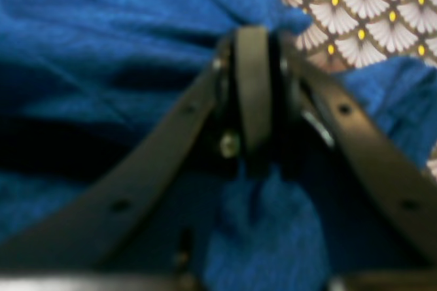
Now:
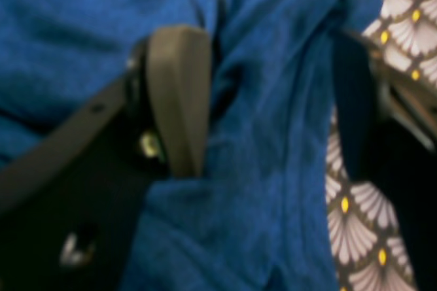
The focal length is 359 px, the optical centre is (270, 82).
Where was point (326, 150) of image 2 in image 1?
hidden
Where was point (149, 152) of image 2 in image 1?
on the gripper
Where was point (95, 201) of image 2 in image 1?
on the gripper
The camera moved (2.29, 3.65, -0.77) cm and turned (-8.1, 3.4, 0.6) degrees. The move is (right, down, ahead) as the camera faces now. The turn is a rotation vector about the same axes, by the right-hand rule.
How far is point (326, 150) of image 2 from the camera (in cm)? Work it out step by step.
Same point in image 1: hidden, so can't triangulate
Depth by eye ~ 18.4 cm
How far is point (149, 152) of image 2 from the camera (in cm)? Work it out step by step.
Same point in image 1: it moves with the camera, so can't triangulate
Depth by eye ~ 9.3 cm
